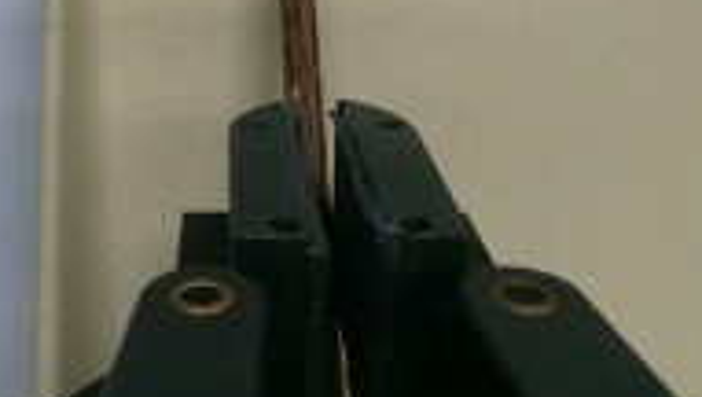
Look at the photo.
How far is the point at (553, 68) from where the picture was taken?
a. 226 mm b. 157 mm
b
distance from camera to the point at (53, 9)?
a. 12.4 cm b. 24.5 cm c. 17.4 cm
a
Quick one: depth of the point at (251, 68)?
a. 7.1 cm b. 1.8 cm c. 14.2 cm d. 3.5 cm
c
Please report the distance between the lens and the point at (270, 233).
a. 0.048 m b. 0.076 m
b
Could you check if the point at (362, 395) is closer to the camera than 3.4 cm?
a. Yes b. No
b
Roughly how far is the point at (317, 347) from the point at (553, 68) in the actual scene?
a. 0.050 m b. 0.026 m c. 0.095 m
c
